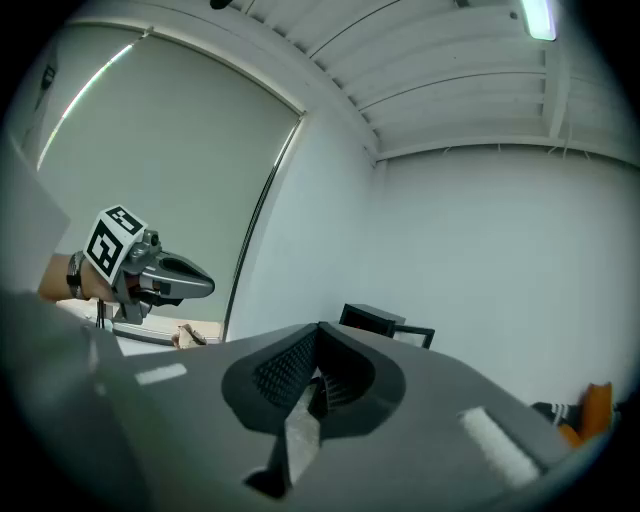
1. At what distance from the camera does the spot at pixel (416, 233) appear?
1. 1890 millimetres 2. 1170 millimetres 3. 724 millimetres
2
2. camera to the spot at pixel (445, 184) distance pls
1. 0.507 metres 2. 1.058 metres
2
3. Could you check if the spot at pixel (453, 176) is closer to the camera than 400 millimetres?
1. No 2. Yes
1
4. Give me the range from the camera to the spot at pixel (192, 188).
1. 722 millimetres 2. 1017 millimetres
1
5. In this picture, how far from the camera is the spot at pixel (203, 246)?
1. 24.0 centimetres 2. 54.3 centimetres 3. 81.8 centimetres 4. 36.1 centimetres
3
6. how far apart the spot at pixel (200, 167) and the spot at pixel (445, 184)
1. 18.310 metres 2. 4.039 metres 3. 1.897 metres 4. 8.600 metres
3
